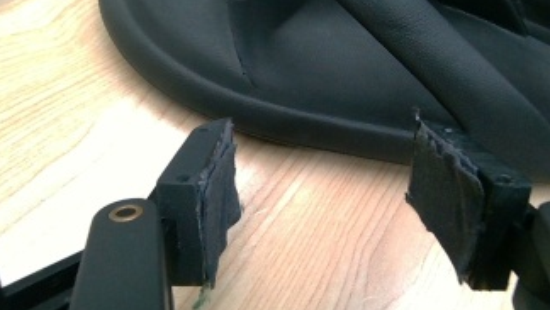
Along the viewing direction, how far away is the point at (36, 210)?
5.0 in
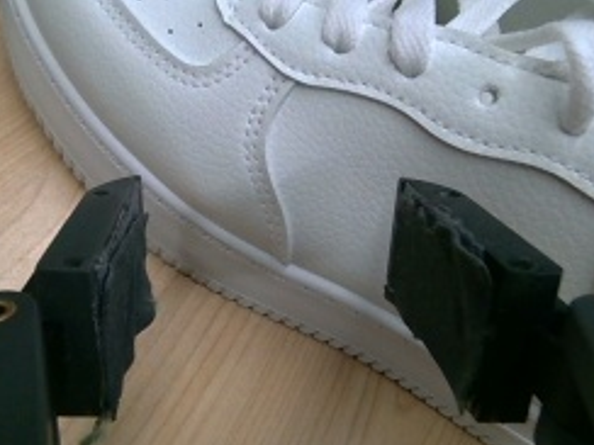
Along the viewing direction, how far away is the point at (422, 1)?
4.7 in
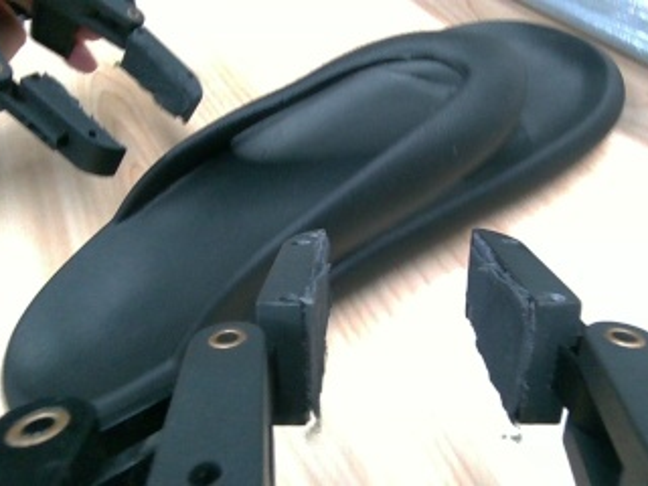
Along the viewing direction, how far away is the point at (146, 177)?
7.7 in
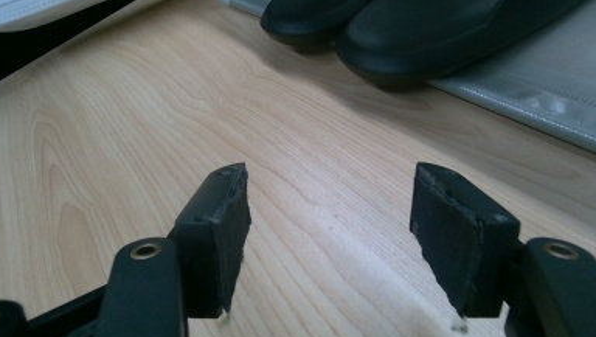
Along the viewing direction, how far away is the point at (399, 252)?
6.3 in
